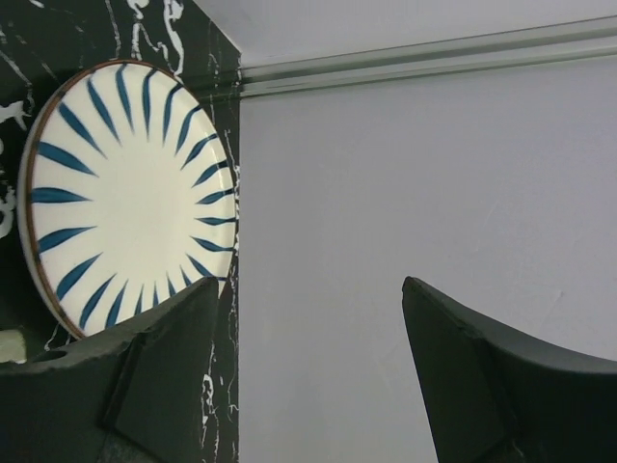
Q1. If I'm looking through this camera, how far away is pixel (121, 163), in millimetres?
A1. 245

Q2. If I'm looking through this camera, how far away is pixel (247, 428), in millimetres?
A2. 452

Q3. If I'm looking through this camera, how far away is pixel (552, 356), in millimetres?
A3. 72

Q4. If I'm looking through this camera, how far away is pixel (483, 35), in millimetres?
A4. 390

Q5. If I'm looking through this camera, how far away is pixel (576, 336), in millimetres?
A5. 376

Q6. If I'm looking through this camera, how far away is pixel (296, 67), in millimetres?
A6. 446

